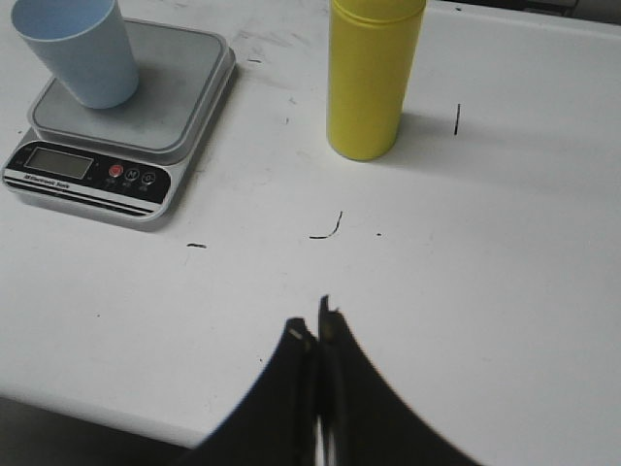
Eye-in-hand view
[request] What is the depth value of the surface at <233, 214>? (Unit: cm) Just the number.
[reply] 40.2
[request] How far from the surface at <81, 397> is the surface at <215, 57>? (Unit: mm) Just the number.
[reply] 300
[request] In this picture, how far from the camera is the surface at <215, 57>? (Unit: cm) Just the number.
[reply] 44.0
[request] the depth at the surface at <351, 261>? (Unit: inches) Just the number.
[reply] 14.9
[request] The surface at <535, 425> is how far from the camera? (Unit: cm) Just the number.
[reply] 31.8
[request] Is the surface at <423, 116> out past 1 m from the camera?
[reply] Nope.
